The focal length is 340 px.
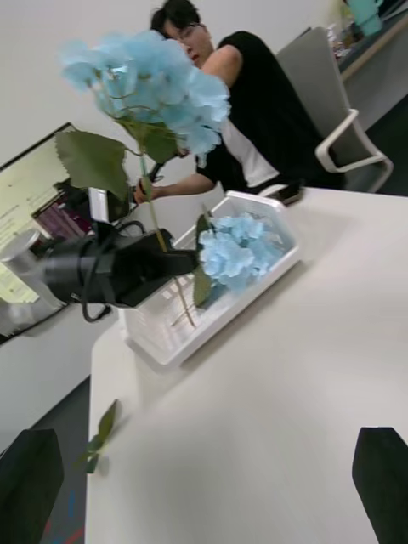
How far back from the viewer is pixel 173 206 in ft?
7.79

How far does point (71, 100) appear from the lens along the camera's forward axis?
1961mm

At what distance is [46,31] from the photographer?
1795 mm

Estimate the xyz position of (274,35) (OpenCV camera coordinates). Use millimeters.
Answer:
(482, -1543, 2140)

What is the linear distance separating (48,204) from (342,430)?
75.11 inches

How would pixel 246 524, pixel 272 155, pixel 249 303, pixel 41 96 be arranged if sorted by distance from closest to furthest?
pixel 246 524, pixel 249 303, pixel 272 155, pixel 41 96

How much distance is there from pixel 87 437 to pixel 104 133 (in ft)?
6.16

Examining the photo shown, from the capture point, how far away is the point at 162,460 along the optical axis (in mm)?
485

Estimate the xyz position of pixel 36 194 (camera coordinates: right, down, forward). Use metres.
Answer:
(-0.908, -0.439, 1.845)

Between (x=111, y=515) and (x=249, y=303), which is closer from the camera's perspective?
(x=111, y=515)

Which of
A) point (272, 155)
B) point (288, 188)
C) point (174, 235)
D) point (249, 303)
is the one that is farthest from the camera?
point (174, 235)

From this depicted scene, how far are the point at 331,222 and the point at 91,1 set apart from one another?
200.1 centimetres

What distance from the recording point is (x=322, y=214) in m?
0.70

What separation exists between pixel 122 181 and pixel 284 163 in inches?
38.38

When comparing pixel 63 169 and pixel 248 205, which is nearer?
pixel 248 205

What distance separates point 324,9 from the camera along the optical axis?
221.0 centimetres

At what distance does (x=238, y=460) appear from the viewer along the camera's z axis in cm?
40.7

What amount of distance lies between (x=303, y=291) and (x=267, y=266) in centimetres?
8.2

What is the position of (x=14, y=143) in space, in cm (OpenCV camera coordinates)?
(-107.1, -75.4, 191.8)

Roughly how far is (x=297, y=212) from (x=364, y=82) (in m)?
2.46

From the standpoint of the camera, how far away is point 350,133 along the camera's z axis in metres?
1.24

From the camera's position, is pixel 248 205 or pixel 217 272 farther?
pixel 248 205

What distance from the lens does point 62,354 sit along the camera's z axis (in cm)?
242.5
